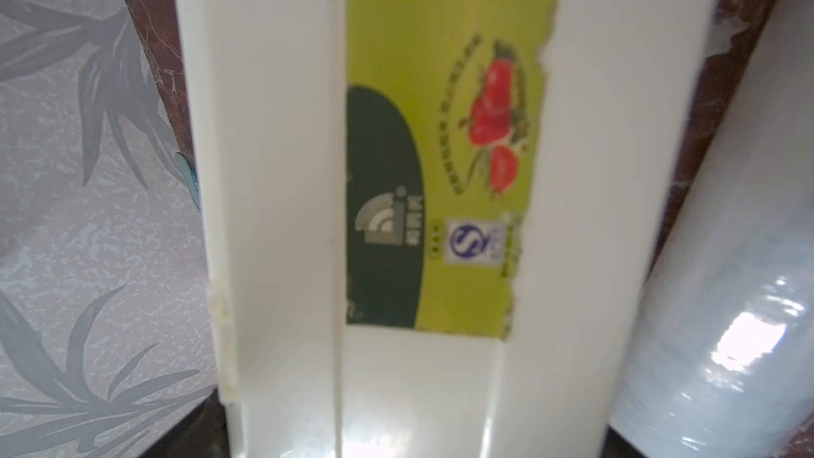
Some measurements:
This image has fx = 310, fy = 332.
In which lateral direction, left or right, does the translucent plastic wrap roll seen at (735,360) sit relative to the gripper?
Answer:
Right, no doubt.
Robot, how far forward along the approach axis is the translucent plastic wrap roll seen at (735,360) from your fingertips?
Answer:
2.2 cm more.
